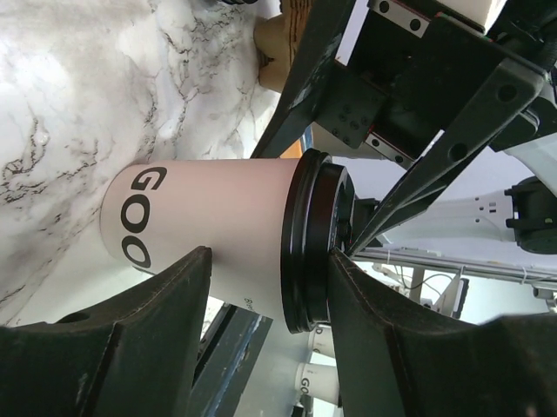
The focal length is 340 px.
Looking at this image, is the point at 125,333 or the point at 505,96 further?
the point at 505,96

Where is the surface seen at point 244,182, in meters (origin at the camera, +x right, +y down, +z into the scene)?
(-0.016, -0.014, 0.154)

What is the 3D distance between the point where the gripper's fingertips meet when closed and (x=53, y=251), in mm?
98

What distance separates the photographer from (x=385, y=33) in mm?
200

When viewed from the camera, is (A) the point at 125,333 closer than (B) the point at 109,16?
Yes

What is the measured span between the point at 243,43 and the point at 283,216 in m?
0.249

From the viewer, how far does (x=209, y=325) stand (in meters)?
0.323

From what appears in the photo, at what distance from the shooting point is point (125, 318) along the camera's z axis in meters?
0.075

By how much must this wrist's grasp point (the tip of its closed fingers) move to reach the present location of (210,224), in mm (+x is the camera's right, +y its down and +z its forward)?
(-25, -13, 2)

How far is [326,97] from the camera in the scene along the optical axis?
0.776 feet

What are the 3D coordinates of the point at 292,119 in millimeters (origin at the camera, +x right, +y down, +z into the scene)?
(7, -58, 212)

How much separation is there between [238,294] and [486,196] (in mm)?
452

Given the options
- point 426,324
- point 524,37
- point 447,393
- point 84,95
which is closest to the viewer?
point 447,393

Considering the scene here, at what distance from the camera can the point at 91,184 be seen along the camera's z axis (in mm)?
171

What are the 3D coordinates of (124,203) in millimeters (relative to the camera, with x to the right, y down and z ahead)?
(-79, -5, 172)

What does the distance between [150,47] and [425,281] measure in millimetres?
996

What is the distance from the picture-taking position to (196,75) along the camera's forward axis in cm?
25.2

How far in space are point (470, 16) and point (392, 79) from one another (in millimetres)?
53

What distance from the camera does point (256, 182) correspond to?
0.152m

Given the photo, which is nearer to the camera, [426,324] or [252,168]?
[426,324]

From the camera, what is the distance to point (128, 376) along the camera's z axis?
0.232 feet

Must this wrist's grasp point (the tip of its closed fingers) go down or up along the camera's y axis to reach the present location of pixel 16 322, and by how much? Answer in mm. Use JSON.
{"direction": "down", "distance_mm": 27}

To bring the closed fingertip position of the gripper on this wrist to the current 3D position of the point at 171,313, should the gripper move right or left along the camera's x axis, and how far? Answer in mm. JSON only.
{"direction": "left", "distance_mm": 25}

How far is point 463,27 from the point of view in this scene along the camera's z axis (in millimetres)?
164

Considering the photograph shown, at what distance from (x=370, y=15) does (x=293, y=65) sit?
0.054 m

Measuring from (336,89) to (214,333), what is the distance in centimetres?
26.6

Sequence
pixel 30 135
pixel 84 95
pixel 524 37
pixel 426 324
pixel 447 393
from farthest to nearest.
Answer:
pixel 524 37 → pixel 84 95 → pixel 30 135 → pixel 426 324 → pixel 447 393
